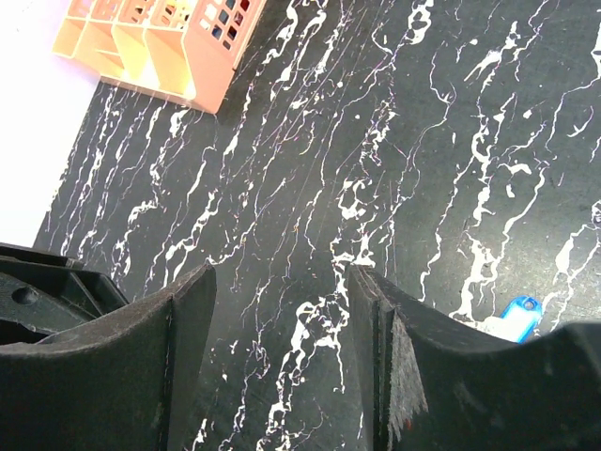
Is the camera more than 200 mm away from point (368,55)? Yes
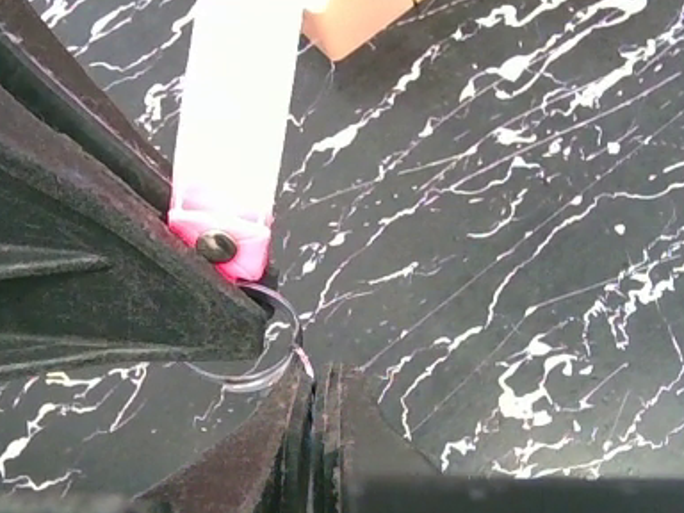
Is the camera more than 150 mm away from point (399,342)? Yes
